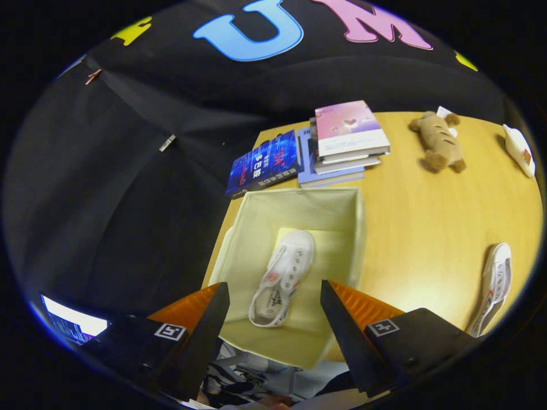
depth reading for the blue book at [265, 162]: 522 mm
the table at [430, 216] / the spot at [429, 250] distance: 81 mm
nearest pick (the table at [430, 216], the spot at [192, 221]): The table at [430, 216]
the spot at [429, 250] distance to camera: 255 mm
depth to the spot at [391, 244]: 310 mm
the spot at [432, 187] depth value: 306 mm
